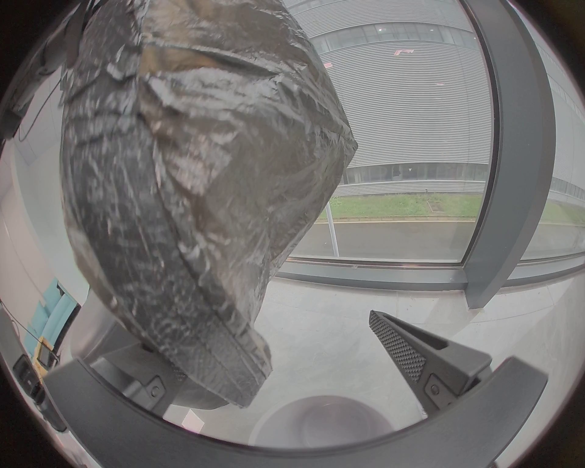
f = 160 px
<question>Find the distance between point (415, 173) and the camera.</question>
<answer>35.5 centimetres.</answer>
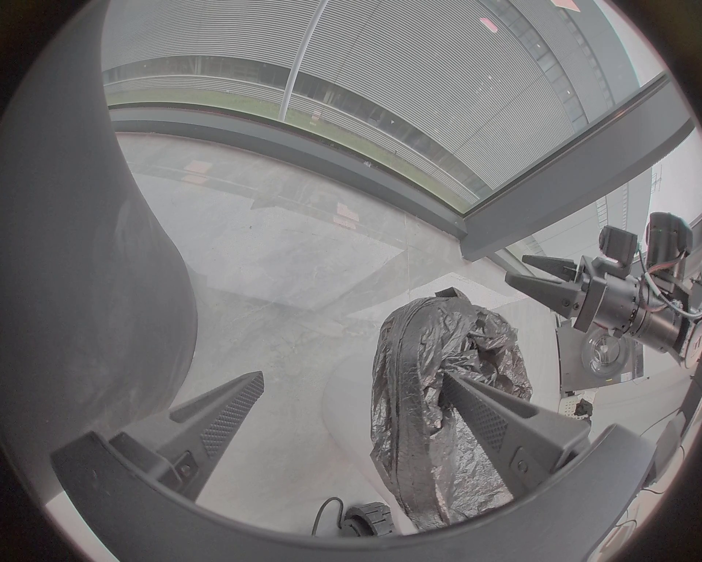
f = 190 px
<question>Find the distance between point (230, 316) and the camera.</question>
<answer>26.9 centimetres.</answer>
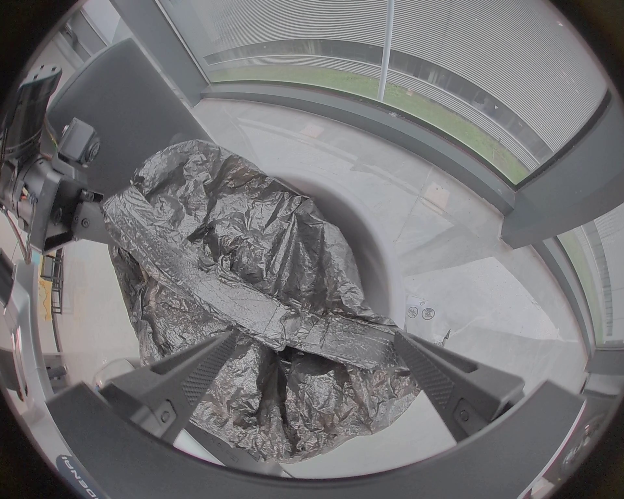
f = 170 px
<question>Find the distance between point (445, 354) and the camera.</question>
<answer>5.6 centimetres.</answer>
